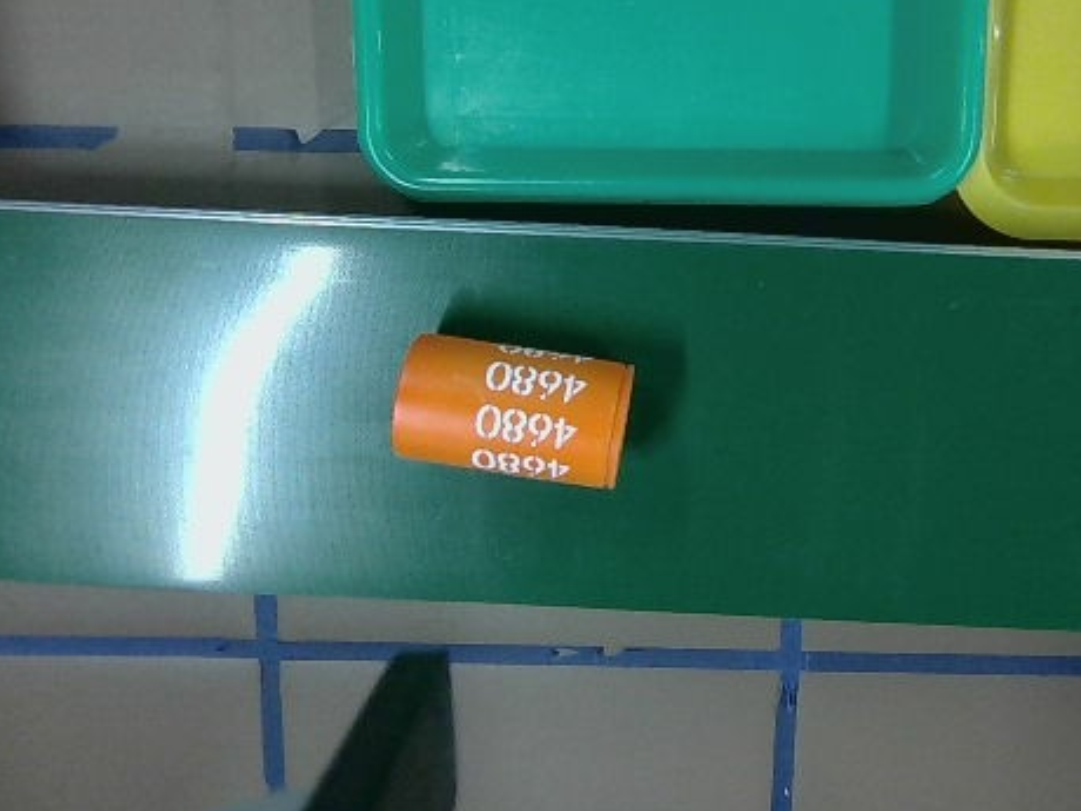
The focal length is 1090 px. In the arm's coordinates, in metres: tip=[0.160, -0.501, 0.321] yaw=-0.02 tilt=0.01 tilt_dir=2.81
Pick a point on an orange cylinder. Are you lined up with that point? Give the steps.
Orange cylinder: pixel (506, 410)
Where the gripper would land: (735, 354)
Gap right in the image ≈ -0.083 m
Gap up in the image ≈ -0.013 m
Image right, in the arm's axes = (cos(yaw), sin(yaw)) = (cos(-0.02), sin(-0.02)) = (1.000, -0.020)
Image up, in the arm's axes = (-sin(yaw), cos(yaw)) = (0.020, 1.000)
Move = gap right * image right + gap up * image up = -0.083 * (1.000, -0.020) + (-0.013) * (0.020, 1.000) = (-0.083, -0.011) m
New position = tip + move = (0.160, -0.501) + (-0.083, -0.011) = (0.077, -0.512) m
Distance to move = sqrt((-0.083)^2 + (-0.011)^2) = 0.084 m
Lined up (within 0.02 m)? 0.084 >= 0.02, so no
